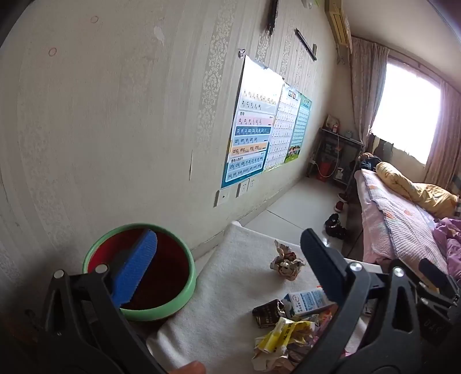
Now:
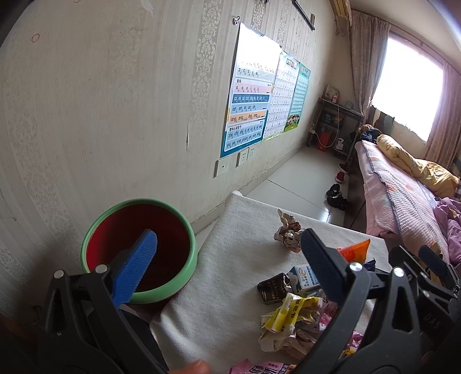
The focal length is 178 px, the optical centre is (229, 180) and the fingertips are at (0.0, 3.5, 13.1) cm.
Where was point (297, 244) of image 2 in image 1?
[292, 272]
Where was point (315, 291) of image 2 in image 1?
[308, 317]
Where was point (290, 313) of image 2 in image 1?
[283, 335]
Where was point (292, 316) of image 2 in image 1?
[284, 338]
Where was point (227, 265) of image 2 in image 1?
[223, 291]
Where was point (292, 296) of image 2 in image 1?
[284, 320]
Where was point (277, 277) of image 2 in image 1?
[271, 303]
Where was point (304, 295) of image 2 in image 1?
[297, 319]
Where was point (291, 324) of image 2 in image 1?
[283, 345]
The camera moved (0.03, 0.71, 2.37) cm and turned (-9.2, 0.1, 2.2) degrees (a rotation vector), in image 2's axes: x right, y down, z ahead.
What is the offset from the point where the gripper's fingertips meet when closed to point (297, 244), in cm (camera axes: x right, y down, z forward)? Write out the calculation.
Same point in image 1: (292, 272)
Lens distortion: too large to triangulate
Depth by eye ≈ 33.6 cm
Right of the camera ≈ 14.3 cm
Down from the camera ≈ 13.3 cm
From the fingertips = (right, down, depth) − fingertips = (14.3, 13.3, 33.6) − (0.0, 3.5, 13.1) = (14.3, 9.8, 20.5) cm
Between the fingers? no
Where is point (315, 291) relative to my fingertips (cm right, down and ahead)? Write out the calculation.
Same point in image 1: (308, 317)
Lens distortion: too large to triangulate
Depth by eye ≈ 25.0 cm
Right of the camera ≈ 15.7 cm
Down from the camera ≈ 20.4 cm
From the fingertips = (right, down, depth) − fingertips = (15.7, 20.4, 25.0) − (0.0, 3.5, 13.1) = (15.7, 16.9, 11.9) cm
Between the fingers? no
